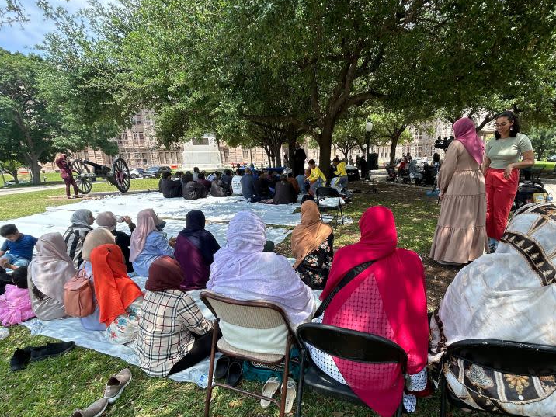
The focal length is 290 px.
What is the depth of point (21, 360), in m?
2.836
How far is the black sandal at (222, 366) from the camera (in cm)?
250.4
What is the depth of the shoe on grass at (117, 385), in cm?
241.6
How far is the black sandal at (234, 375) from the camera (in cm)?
247.5
